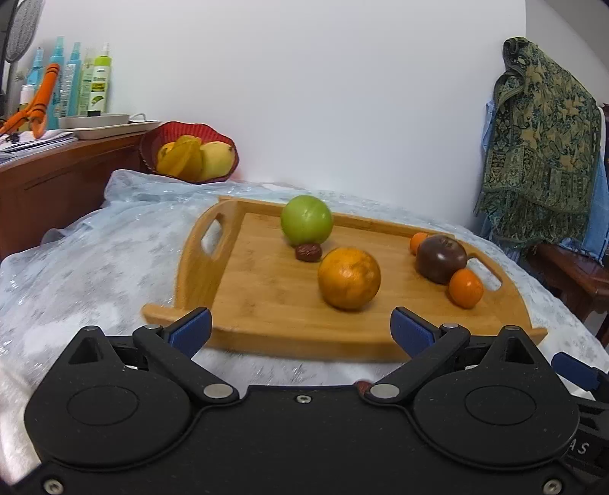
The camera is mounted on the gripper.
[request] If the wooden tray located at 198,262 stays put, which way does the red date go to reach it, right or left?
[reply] left
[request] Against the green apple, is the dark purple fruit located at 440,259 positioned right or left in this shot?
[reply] right
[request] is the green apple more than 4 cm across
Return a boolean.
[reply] true
